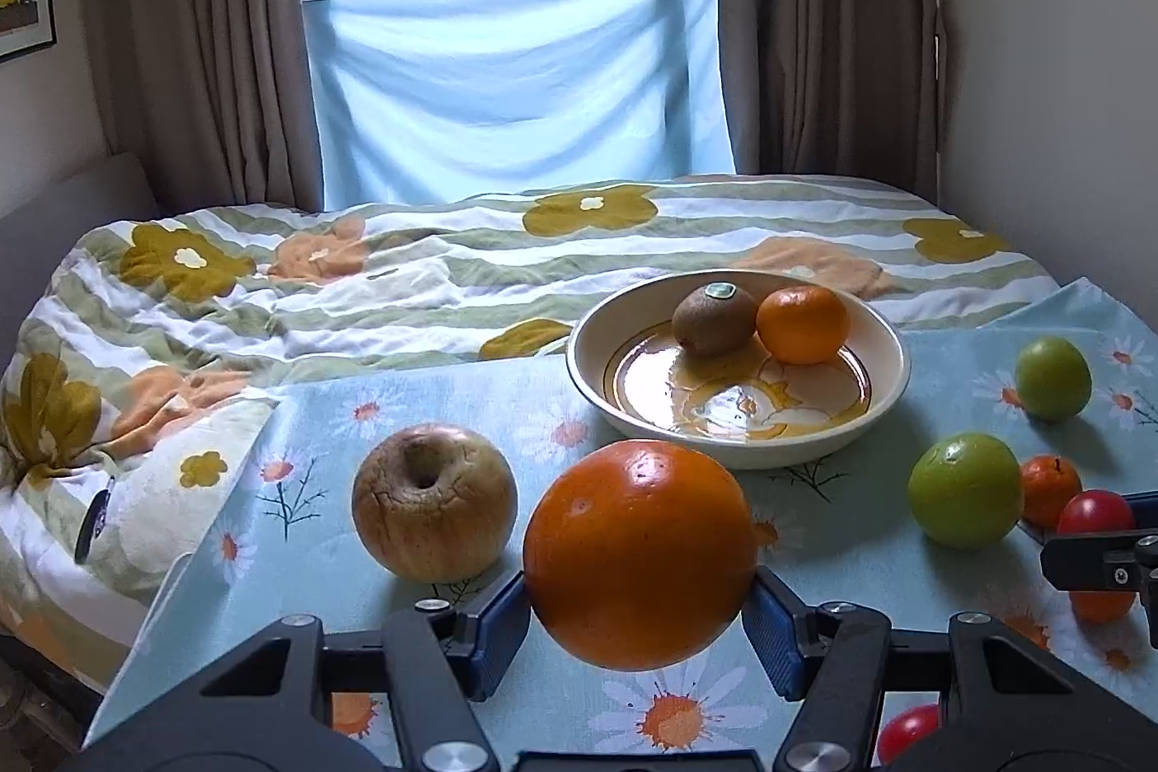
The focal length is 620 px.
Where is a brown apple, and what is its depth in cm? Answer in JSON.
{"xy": [433, 490], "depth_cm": 24.0}
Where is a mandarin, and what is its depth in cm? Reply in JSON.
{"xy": [639, 546], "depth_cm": 12.5}
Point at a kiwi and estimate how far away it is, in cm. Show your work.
Position in the image: (717, 319)
Endpoints: (674, 337), (755, 301)
Apparent span = sqrt((755 - 674)**2 + (337 - 301)**2) = 89 px
Real span ~ 5.7 cm
Depth = focal length * real span / apparent span = 620 * 5.7 / 89 = 39.7 cm
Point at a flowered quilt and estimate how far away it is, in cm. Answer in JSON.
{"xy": [162, 342], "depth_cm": 83.6}
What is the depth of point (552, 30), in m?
1.310
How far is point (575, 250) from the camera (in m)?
1.014
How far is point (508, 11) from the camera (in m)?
1.262
